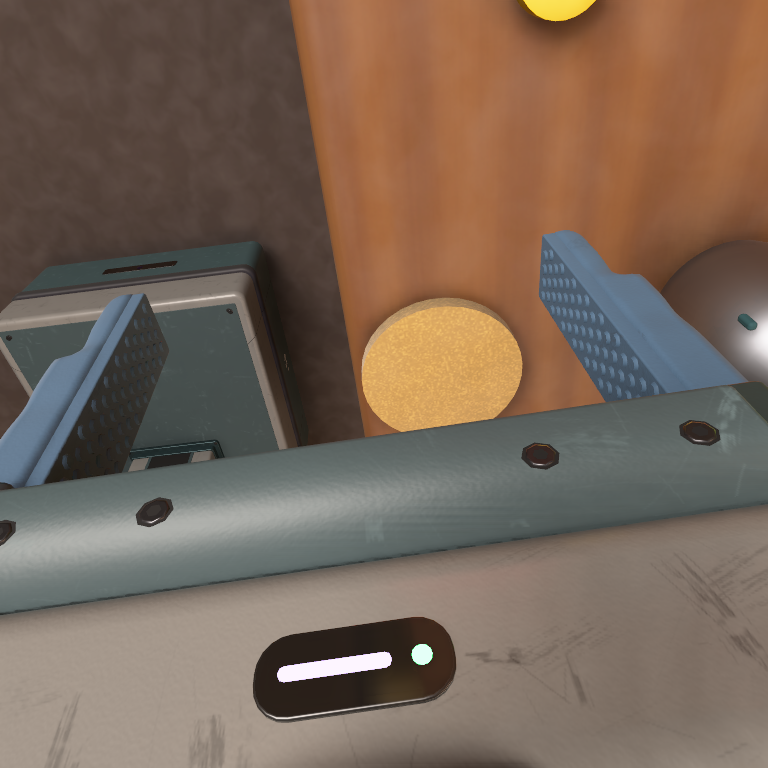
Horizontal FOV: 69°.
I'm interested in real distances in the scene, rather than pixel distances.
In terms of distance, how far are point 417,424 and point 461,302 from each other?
101 millimetres

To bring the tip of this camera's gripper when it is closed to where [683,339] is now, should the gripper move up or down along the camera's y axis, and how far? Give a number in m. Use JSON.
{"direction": "down", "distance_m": 0.017}

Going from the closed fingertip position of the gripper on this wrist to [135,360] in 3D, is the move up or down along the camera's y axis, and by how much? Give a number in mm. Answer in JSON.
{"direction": "down", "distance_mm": 20}

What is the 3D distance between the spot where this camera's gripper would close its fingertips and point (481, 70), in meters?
0.197

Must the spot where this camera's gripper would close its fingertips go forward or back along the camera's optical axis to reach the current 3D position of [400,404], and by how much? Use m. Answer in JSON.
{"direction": "forward", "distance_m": 0.241}

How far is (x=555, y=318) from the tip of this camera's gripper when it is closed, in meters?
0.058

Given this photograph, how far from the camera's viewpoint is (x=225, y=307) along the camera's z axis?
93.7cm

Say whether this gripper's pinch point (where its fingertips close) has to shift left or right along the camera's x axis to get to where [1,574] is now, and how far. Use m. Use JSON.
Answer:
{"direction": "left", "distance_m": 0.036}

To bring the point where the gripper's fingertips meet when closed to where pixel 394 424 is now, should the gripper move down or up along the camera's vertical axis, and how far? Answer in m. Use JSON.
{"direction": "down", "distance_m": 0.056}

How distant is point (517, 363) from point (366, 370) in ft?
0.342

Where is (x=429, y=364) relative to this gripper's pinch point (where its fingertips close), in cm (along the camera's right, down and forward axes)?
(4.1, 1.3, 22.2)

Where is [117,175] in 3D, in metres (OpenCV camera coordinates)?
(-0.500, -0.391, 1.051)

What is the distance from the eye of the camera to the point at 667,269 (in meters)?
0.363

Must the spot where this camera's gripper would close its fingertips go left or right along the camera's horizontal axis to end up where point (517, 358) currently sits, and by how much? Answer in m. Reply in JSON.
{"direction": "right", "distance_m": 0.102}

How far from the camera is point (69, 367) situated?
0.127 meters

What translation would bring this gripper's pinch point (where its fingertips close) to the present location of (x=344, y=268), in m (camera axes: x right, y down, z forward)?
(-0.015, -0.047, 0.193)

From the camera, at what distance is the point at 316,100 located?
0.298m

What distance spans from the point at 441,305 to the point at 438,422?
0.096m

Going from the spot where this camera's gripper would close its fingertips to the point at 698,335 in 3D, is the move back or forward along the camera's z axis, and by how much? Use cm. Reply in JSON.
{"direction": "back", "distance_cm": 5.2}

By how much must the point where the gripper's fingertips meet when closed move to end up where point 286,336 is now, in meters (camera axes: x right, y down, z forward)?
(-0.212, -0.082, 1.114)
